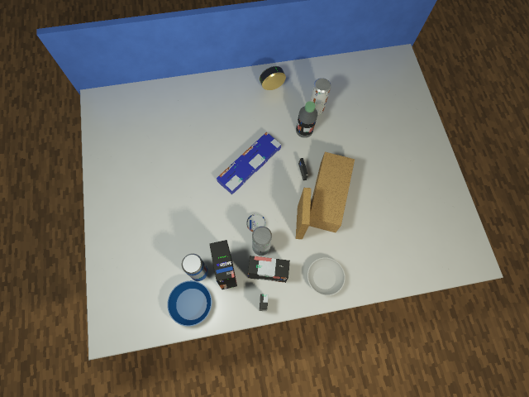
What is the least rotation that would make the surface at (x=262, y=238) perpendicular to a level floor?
89°
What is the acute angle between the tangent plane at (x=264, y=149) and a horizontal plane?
0°
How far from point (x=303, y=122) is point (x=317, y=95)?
9.7 cm
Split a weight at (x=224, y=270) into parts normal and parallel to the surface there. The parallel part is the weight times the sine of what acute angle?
0°
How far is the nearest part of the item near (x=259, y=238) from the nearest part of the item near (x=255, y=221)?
1.6 cm
